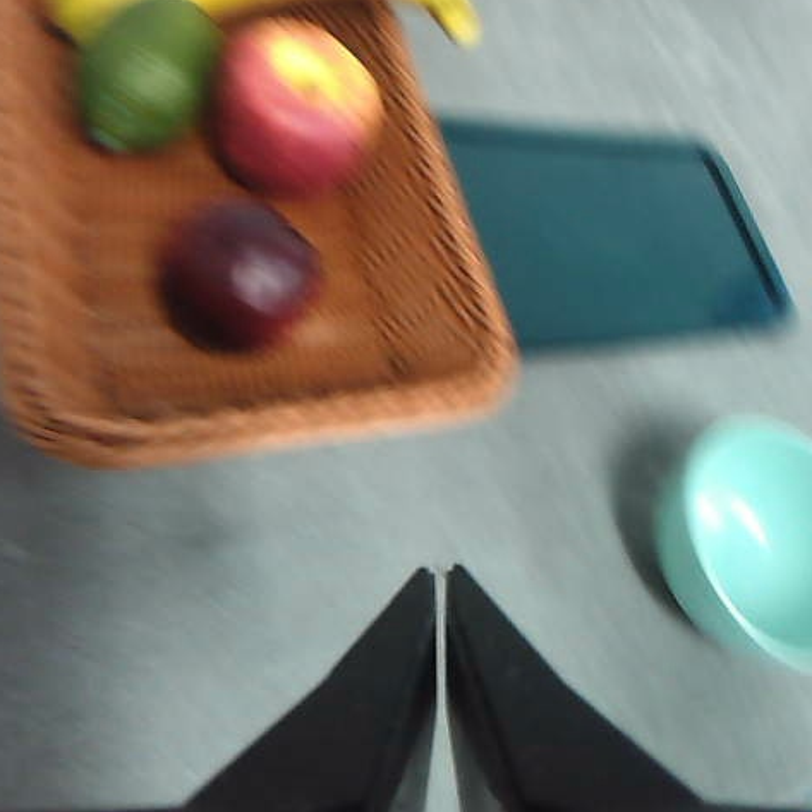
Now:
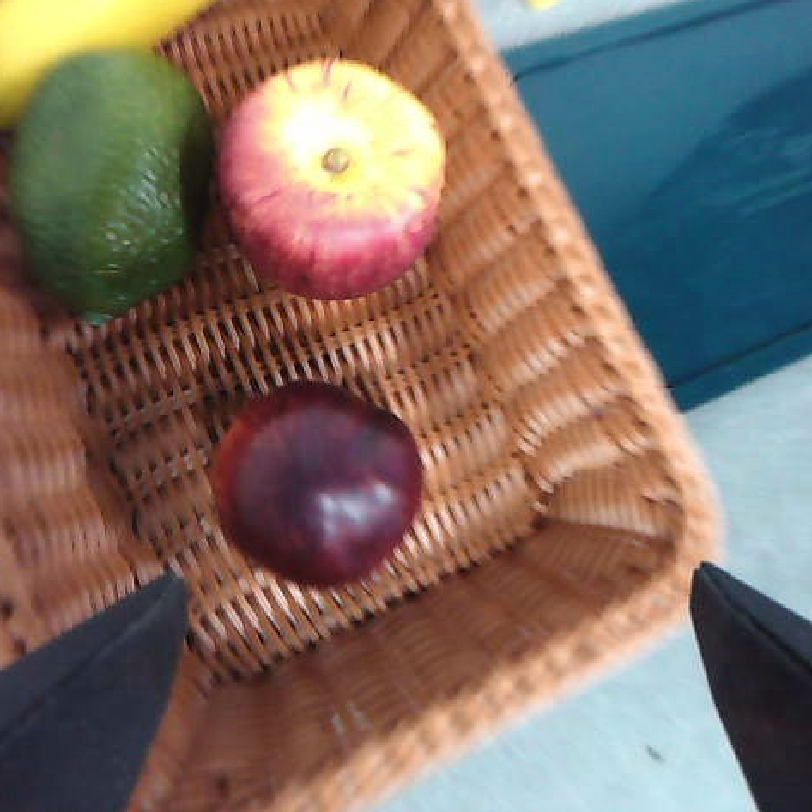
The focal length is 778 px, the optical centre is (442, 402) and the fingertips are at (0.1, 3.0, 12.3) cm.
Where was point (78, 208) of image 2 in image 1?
[121, 56]
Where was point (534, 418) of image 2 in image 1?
[399, 308]
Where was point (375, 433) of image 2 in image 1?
[290, 238]
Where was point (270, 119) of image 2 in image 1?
[274, 46]
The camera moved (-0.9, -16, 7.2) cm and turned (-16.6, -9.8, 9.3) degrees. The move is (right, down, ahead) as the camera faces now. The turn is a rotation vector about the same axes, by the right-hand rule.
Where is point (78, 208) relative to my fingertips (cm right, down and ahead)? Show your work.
Same point in image 1: (121, 56)
Lens distortion: small
With the camera's turn undone = (121, 56) rotated by (16.6, 9.8, -9.3) degrees = (150, -168)
Parallax in y = -168 - 208 = -376 px
Pixels from centre = -168 - 402 = -570 px
Depth = (focal length × move down - pixels from centre × move ahead) / parallax = (778 × (-16) - (-570) × 7.2) / (-376) = (-12448 - (-4104)) / (-376) = -8344 / (-376) = 22.2 cm
Right of the camera = (x - centre x) × depth / focal length = (78 - 442) × 22.2 / 778 = -10.4 cm
Down from the camera = (y - centre y) × depth / focal length = (208 - 402) × 22.2 / 778 = -5.5 cm
From the fingertips = (right, down, depth) - fingertips = (-10.4, -5.5, 22.2) - (0.1, 3.0, 12.3) = (-10.5, -8.5, 9.9) cm
Between the fingers? no
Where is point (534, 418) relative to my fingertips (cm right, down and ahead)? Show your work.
Same point in image 1: (399, 308)
Lens distortion: small
With the camera's turn undone = (399, 308) rotated by (16.6, 9.8, -9.3) degrees = (499, 61)
Parallax in y = 61 - 418 = -357 px
Pixels from centre = 61 - 402 = -341 px
Depth = (focal length × move down - pixels from centre × move ahead) / parallax = (778 × (-16) - (-341) × 7.2) / (-357) = (-12448 - (-2455.2)) / (-357) = -9992.8 / (-357) = 28.0 cm
Right of the camera = (x - centre x) × depth / focal length = (534 - 442) × 28.0 / 778 = 3.3 cm
Down from the camera = (y - centre y) × depth / focal length = (418 - 402) × 28.0 / 778 = 0.6 cm
From the fingertips = (right, down, depth) - fingertips = (3.3, 0.6, 28.0) - (0.1, 3.0, 12.3) = (3.2, -2.4, 15.7) cm
Between the fingers? no
